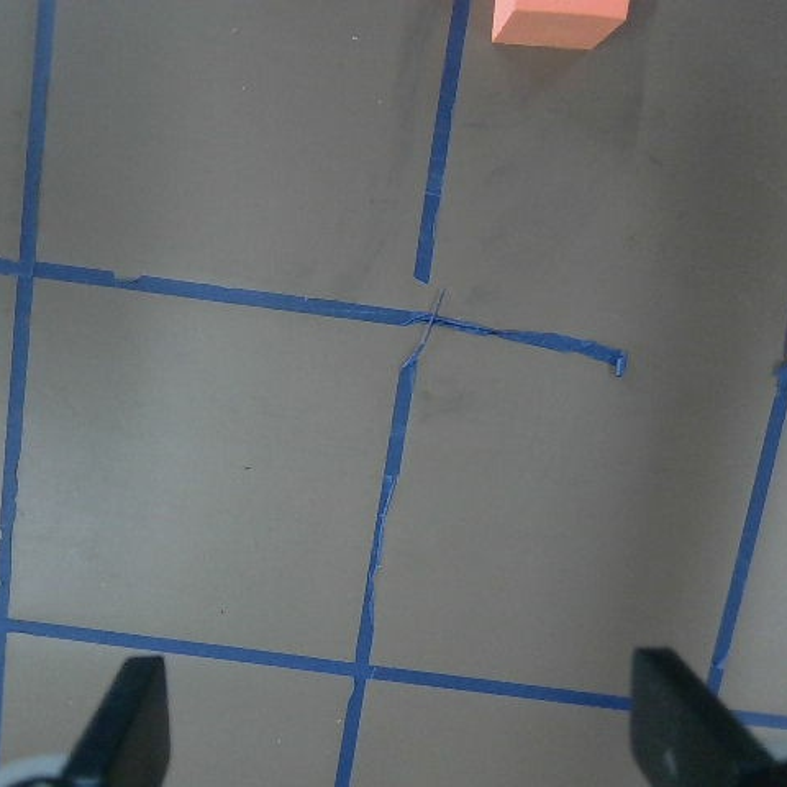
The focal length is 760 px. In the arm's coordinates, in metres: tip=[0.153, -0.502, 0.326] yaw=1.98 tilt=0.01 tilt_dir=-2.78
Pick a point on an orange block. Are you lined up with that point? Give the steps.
Orange block: at (551, 31)
Going straight down, the gripper lands at: (361, 439)
Error right in the picture ≈ 0.109 m
Error up in the picture ≈ 0.229 m
Picture right, in the arm's axes = (cos(yaw), sin(yaw)) = (cos(1.98), sin(1.98)) = (-0.398, 0.917)
Picture up, in the arm's axes = (-sin(yaw), cos(yaw)) = (-0.917, -0.398)
Move = error right × picture right + error up × picture up = 0.109 × (-0.398, 0.917) + 0.229 × (-0.917, -0.398) = (-0.253, 0.009) m
New position = tip + move = (0.153, -0.502) + (-0.253, 0.009) = (-0.100, -0.493) m
Length of the move = √((-0.253)² + 0.009²) = 0.253 m
Lined up (within 0.02 m)? 0.253 ≥ 0.02, so no
